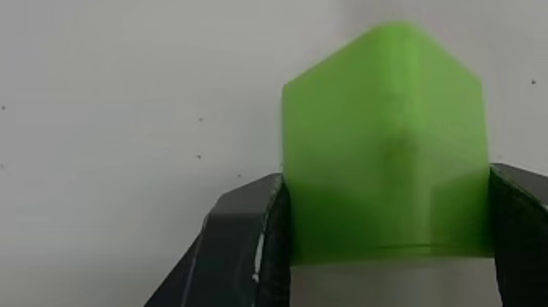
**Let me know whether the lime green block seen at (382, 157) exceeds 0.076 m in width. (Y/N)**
N.

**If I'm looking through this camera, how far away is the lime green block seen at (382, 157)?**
0.084 m.

